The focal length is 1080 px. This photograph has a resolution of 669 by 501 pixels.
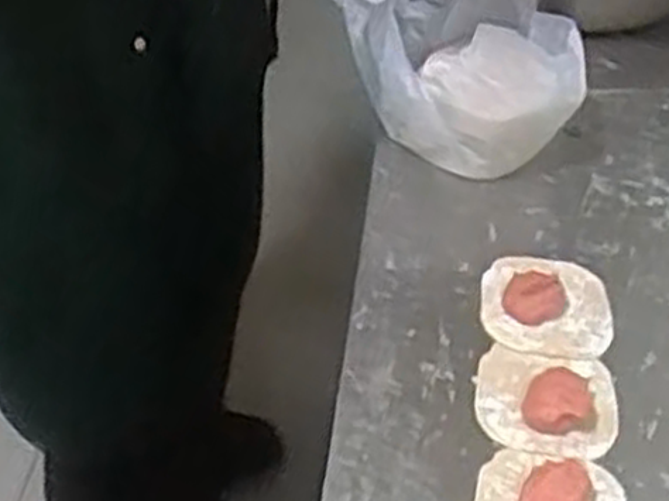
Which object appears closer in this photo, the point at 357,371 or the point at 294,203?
the point at 357,371

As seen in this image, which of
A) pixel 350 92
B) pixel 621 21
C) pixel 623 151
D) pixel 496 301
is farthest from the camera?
pixel 350 92

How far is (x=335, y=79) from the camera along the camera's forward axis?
1.77 m

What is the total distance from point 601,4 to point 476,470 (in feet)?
1.43

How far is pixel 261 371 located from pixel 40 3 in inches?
37.87

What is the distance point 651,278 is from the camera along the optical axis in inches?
26.56

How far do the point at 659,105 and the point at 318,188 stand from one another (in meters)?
1.20

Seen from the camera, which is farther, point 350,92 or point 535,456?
point 350,92

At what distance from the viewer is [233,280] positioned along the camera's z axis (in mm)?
1352

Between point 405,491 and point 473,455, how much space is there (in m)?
0.04

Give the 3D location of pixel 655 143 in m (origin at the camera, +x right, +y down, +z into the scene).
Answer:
(0.227, -0.076, 0.751)

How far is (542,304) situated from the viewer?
2.087 ft

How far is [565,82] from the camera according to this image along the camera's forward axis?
0.71 meters

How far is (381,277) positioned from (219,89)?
560mm

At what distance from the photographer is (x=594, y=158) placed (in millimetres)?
745

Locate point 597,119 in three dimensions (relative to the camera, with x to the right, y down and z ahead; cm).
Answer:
(18.9, -9.4, 76.5)

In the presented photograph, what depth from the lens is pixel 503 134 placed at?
67.7cm

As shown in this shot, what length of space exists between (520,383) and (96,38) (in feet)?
1.19

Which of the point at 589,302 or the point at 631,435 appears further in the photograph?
the point at 589,302

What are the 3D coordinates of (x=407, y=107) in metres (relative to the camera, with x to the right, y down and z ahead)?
(0.048, -0.094, 0.706)

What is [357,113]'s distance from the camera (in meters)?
1.77

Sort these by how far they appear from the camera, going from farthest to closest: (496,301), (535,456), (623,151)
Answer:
(623,151) → (496,301) → (535,456)

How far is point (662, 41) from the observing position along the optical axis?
0.86 m
